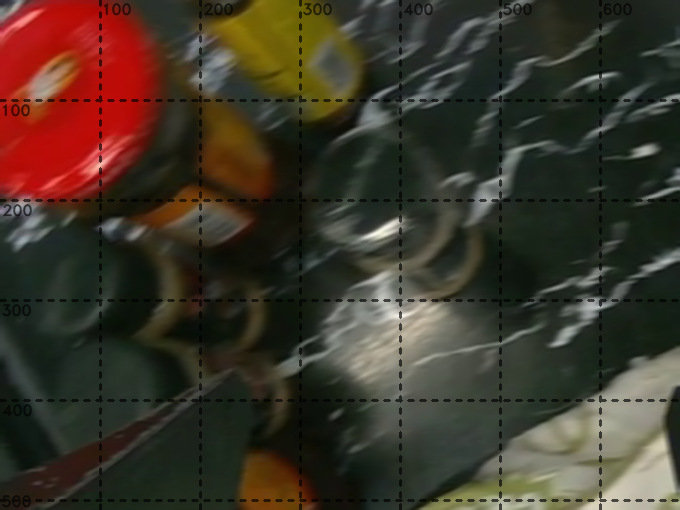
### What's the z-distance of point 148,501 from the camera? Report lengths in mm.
107 mm

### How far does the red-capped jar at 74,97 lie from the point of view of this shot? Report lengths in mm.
242 mm

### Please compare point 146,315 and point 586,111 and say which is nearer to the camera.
point 146,315

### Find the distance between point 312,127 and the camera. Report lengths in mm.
365 mm

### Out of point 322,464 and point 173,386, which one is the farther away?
point 322,464

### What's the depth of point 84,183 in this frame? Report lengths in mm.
239 mm

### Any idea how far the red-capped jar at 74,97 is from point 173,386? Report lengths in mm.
94 mm

